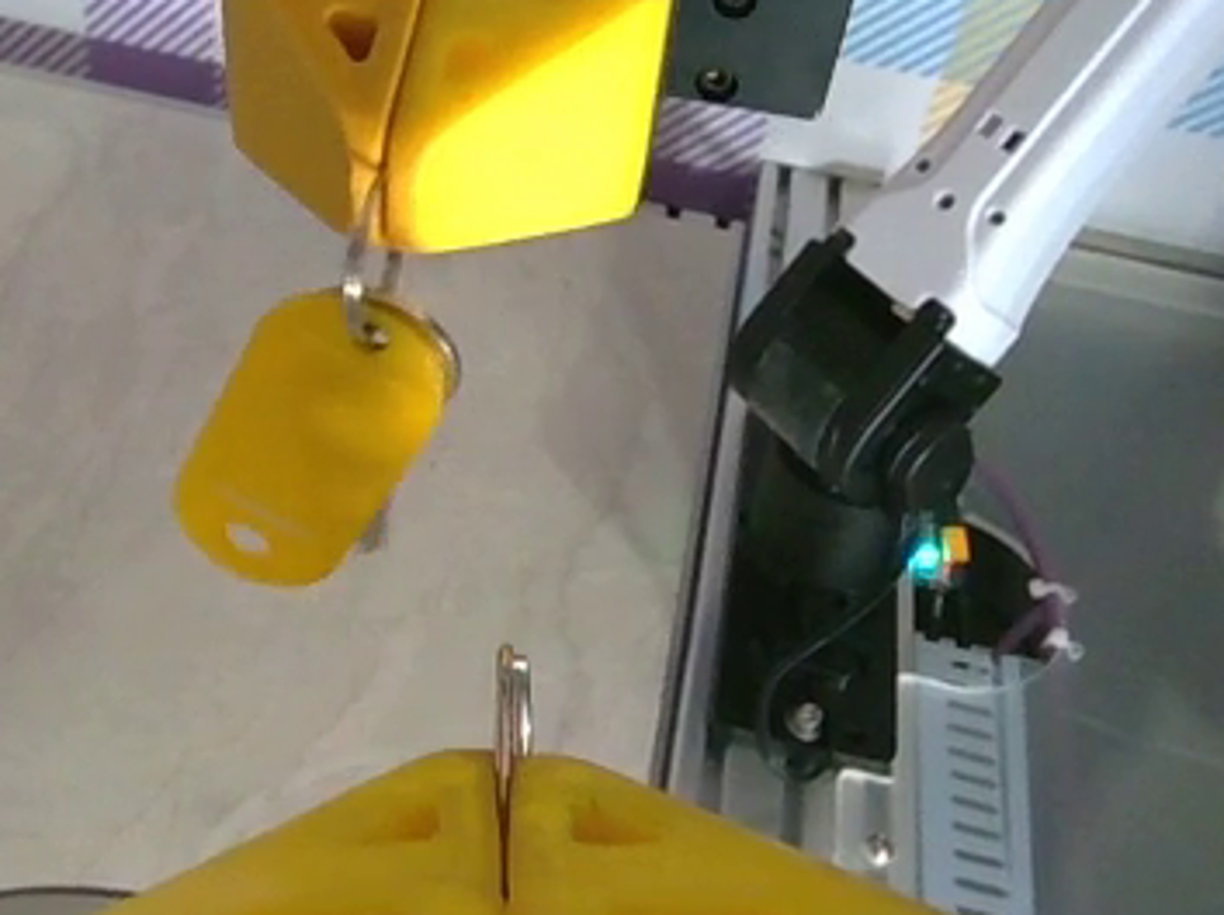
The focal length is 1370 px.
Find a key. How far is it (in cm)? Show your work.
Pixel: (310, 438)
Edge pixels: (224, 391), (399, 484)
Span in pixels = sqrt((399 - 224)^2 + (484 - 391)^2) = 198 px
True span: about 2.1 cm
Distance from the camera = focal length * true span / span in pixels = 1370 * 2.1 / 198 = 14.5 cm
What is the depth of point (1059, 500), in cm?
62.9
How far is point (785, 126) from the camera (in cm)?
81.8
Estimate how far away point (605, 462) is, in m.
0.620
